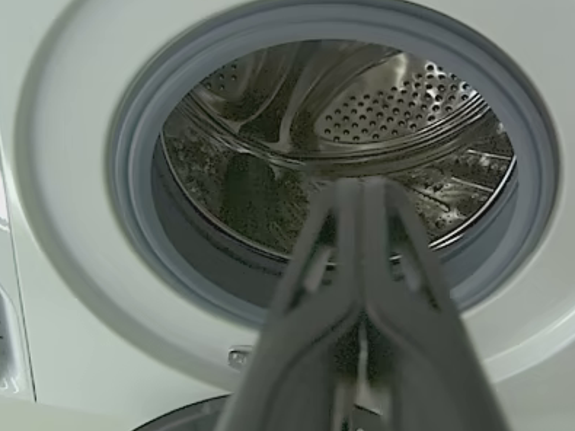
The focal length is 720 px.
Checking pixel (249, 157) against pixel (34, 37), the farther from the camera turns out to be pixel (249, 157).
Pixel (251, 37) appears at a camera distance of 463 mm.
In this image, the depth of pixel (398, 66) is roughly 897 mm.
